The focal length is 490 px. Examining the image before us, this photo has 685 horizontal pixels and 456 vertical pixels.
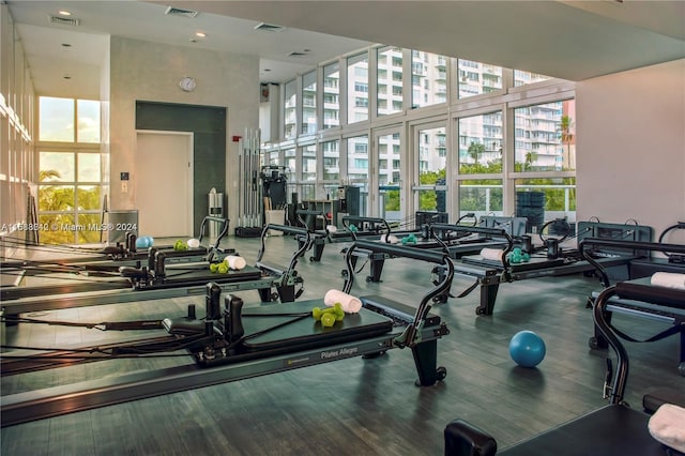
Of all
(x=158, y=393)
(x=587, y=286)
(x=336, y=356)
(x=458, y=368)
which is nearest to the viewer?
(x=158, y=393)

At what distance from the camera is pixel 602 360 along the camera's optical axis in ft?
9.59

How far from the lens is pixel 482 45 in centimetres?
466

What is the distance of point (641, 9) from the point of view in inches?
157

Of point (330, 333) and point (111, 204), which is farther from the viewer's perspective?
point (111, 204)

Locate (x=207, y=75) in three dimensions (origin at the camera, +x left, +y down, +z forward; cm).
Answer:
(298, -336, 1077)

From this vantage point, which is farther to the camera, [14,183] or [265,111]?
[265,111]

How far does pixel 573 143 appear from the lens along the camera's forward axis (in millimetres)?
6574

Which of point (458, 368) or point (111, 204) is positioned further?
point (111, 204)

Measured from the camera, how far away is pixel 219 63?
10875mm

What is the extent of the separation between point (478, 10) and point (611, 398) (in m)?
3.07

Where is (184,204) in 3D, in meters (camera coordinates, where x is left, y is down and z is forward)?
(3.62, -0.53, 11.23)

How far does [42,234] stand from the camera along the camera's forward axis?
39.4ft

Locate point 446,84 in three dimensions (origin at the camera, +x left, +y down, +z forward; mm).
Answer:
(-1787, -2465, 8383)

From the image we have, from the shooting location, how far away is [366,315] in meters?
2.52

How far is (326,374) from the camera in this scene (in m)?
2.69

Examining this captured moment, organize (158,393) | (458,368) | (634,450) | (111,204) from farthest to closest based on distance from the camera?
(111,204) → (458,368) → (158,393) → (634,450)

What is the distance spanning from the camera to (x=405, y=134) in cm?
933

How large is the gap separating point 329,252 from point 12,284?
195 inches

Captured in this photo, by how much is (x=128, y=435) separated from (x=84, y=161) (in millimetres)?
12921

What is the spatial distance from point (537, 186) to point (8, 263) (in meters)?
6.37

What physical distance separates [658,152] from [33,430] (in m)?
6.20

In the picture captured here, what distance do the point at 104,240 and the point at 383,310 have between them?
28.9 feet
